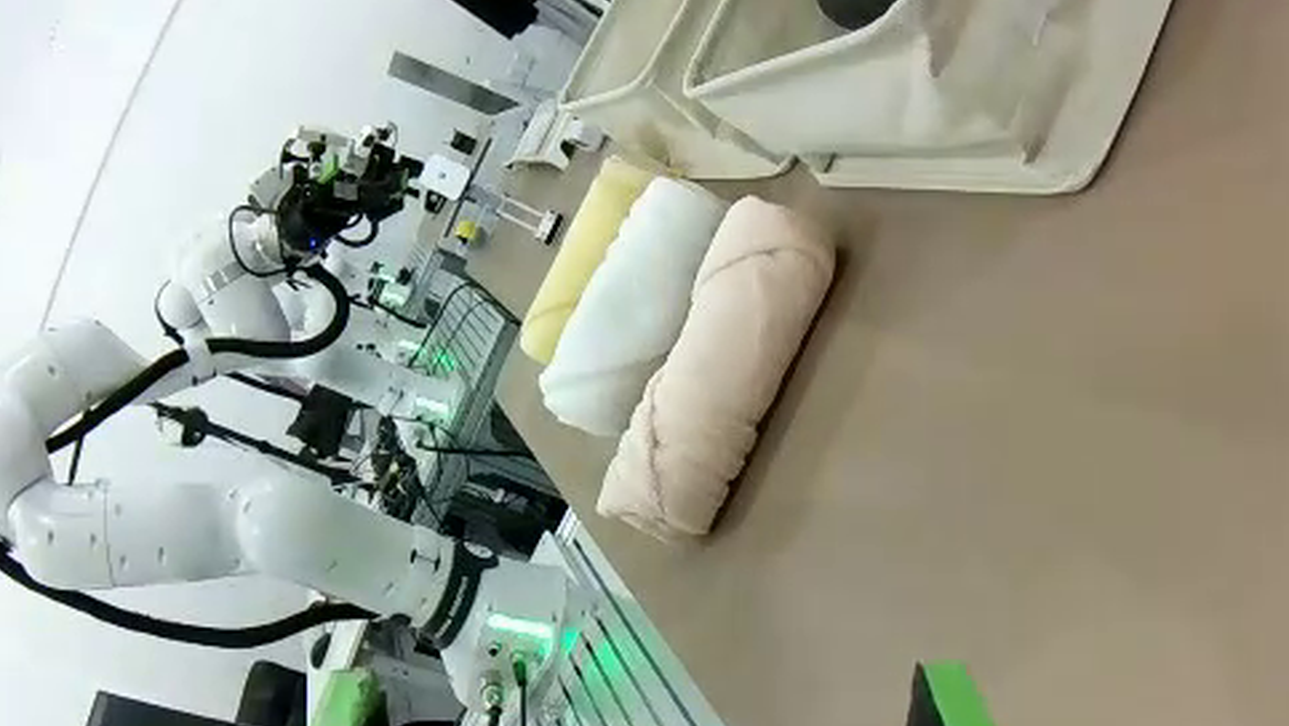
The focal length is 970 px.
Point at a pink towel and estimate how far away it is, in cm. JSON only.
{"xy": [764, 273], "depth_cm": 56.0}
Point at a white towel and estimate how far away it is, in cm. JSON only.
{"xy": [623, 326], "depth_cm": 73.0}
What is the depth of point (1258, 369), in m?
0.302
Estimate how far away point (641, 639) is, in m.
0.945
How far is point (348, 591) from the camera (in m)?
1.012
